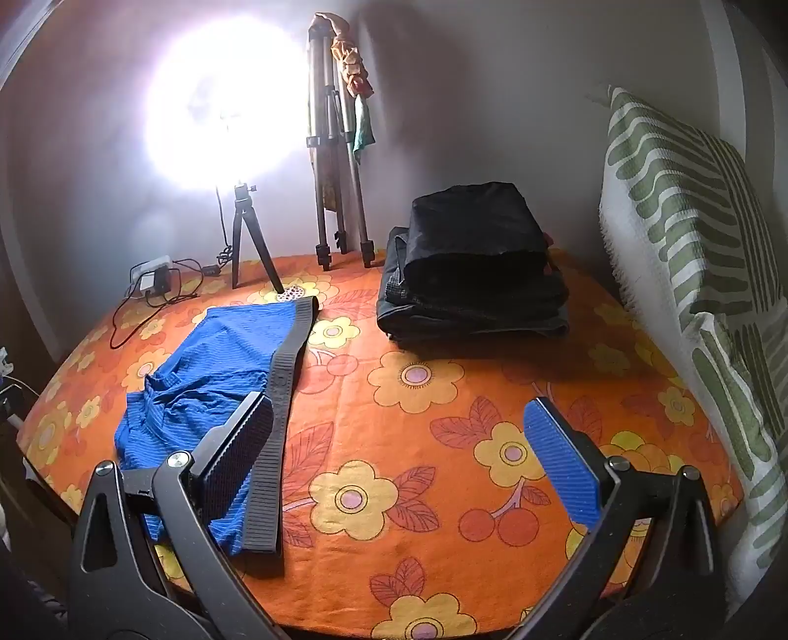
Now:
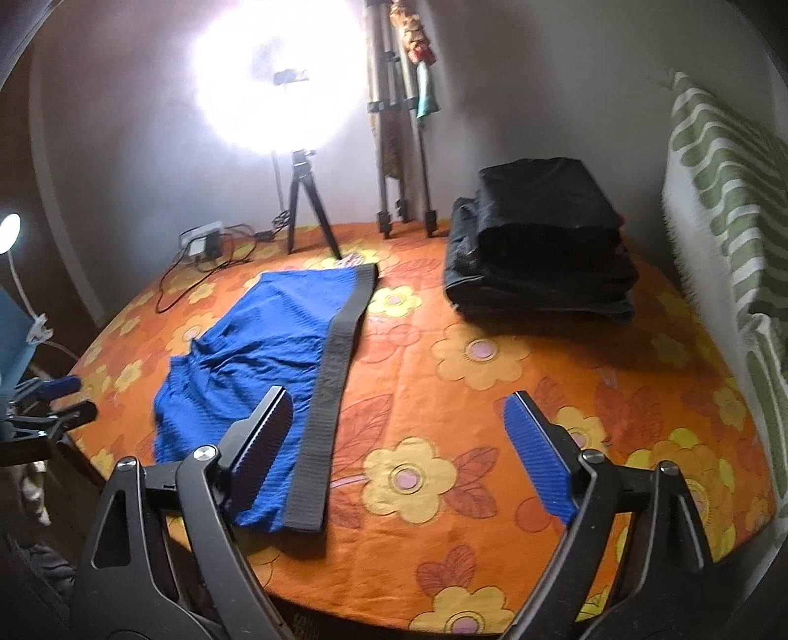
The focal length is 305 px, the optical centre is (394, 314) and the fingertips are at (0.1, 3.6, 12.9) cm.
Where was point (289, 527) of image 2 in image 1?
[248, 549]
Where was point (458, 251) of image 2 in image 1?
[389, 282]
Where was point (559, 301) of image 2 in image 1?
[492, 323]
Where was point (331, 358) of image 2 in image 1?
[274, 390]
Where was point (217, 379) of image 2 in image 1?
[172, 414]
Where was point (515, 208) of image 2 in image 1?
[444, 237]
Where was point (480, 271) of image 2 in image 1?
[410, 300]
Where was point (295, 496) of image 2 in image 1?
[250, 521]
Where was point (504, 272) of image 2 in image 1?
[434, 301]
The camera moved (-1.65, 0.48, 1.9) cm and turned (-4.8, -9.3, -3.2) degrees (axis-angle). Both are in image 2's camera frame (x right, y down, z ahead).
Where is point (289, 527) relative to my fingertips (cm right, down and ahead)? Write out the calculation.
Same point in image 1: (248, 549)
Lens distortion: too large to triangulate
Depth by eye ≈ 17.1 cm
Right of the camera ≈ -7.7 cm
Down from the camera ≈ 15.5 cm
From the fingertips = (right, down, depth) − fingertips = (-7.7, 15.5, 17.1) − (0.1, 3.6, 12.9) = (-7.8, 11.9, 4.2) cm
Between the fingers? no
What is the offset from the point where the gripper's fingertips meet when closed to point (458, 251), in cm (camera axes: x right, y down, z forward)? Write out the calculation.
Same point in image 1: (389, 282)
Lens distortion: too large to triangulate
Depth by eye ≈ 33.4 cm
Right of the camera ≈ 7.2 cm
Down from the camera ≈ -7.1 cm
From the fingertips = (right, down, depth) − fingertips = (7.2, -7.1, 33.4) − (0.1, 3.6, 12.9) = (7.1, -10.7, 20.5) cm
Between the fingers? no
